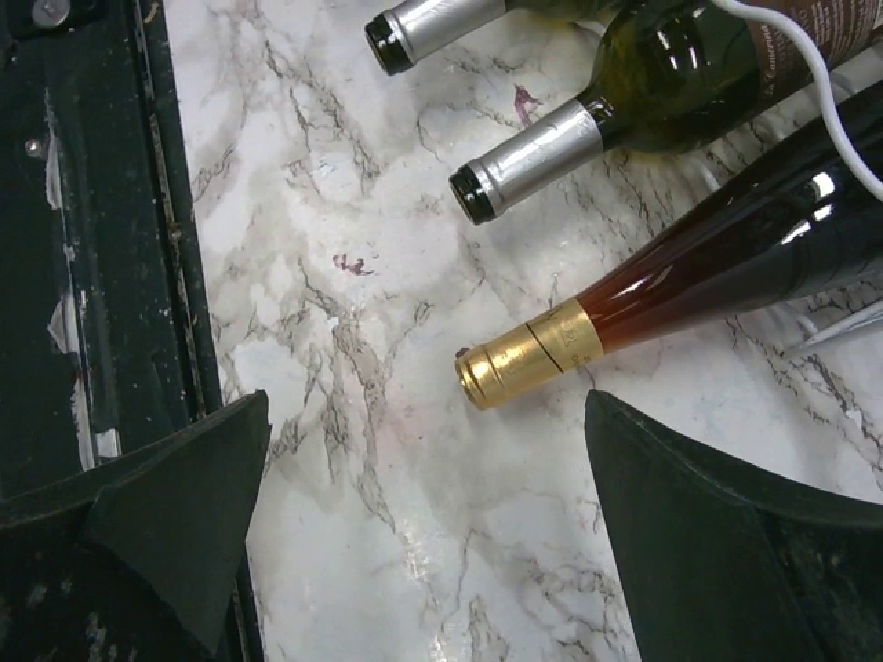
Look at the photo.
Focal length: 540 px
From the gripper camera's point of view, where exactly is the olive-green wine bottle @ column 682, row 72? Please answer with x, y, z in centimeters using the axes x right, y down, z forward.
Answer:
(10.0, -11.2, 22.7)
